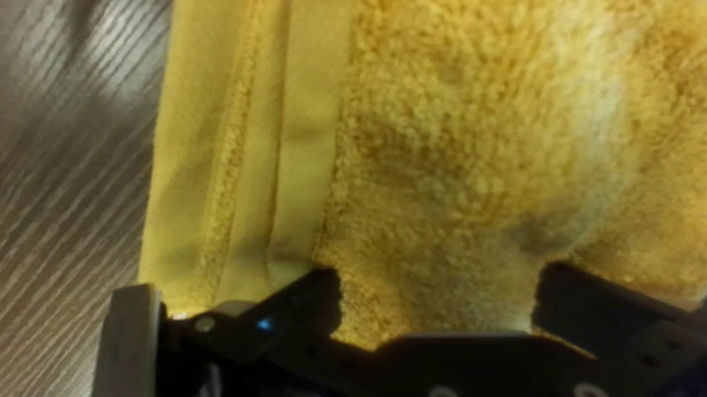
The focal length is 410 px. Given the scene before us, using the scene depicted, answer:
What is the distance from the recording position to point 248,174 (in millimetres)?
123

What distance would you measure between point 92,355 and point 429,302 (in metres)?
0.131

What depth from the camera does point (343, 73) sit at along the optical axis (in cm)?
11.3

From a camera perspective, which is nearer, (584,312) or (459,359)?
(459,359)

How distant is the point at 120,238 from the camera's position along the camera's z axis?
0.131 m

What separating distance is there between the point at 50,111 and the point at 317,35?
0.075 m

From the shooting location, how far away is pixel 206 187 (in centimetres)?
12.3

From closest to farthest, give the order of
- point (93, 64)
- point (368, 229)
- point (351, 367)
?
point (351, 367) < point (93, 64) < point (368, 229)

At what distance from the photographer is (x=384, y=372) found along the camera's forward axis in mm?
79

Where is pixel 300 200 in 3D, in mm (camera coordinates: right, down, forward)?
(-17, 0, 125)

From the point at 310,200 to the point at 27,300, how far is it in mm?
108

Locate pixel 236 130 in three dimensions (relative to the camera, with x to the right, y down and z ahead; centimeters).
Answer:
(-3.4, -2.0, 11.7)

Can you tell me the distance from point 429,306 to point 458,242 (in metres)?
0.026

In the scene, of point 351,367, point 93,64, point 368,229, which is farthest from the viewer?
point 368,229

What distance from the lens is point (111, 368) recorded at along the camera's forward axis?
0.081 metres

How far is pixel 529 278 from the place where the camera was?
13.7 centimetres

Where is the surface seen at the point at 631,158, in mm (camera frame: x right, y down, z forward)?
(84, -12, 123)

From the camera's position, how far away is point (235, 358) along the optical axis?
0.083 meters

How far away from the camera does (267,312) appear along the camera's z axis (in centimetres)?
10.5

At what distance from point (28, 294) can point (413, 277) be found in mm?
133

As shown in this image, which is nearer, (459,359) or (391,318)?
(459,359)

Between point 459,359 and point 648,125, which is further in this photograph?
point 648,125
